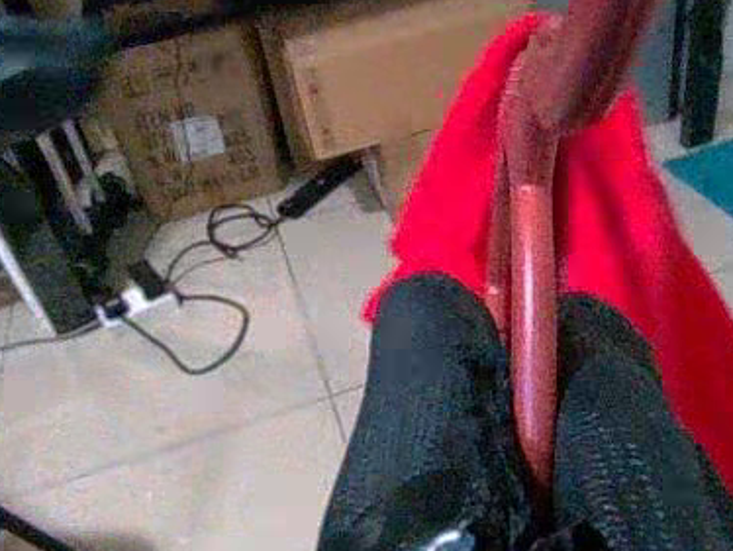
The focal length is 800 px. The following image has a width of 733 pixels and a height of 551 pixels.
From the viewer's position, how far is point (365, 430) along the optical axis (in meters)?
0.07

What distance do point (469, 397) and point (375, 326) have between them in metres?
0.02

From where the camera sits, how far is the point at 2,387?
1.38 m

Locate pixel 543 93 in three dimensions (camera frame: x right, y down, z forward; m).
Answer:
(0.015, -0.015, 0.065)

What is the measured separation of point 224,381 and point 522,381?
121.6cm

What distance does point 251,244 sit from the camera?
1.51m

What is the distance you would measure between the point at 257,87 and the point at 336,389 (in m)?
0.63

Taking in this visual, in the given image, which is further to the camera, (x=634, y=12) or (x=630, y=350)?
(x=630, y=350)

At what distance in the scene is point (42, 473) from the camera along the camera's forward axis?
121.2 cm

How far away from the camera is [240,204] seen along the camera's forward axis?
5.299 feet

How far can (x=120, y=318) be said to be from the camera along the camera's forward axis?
4.709 feet

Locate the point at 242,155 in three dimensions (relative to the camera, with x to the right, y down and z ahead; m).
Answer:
(-0.239, -0.234, 1.569)

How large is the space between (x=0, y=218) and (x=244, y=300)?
40.5 cm

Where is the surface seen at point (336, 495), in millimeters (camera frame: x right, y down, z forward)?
(-2, 18, 65)

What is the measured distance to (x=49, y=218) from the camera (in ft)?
4.44

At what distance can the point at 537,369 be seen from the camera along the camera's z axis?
0.232ft

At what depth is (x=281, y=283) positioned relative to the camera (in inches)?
54.97

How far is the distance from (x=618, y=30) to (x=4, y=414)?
142.0 centimetres

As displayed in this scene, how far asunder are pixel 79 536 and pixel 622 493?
117.8 cm
